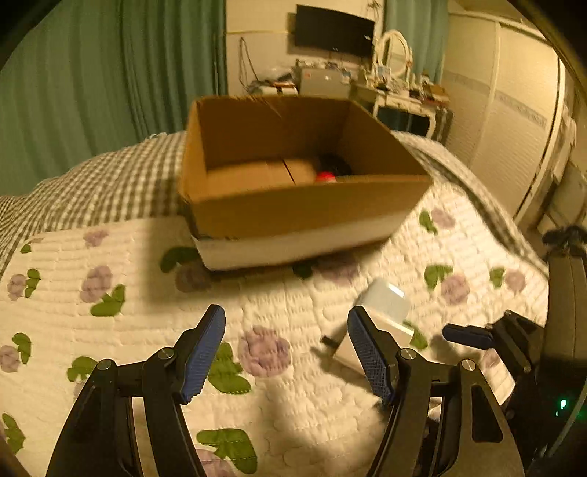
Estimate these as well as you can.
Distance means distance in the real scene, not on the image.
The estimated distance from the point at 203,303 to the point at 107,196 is 0.239 metres.
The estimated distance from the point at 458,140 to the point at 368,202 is 2.530 metres.
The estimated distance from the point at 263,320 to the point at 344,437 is 0.118 metres.
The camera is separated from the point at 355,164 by 0.298 metres.
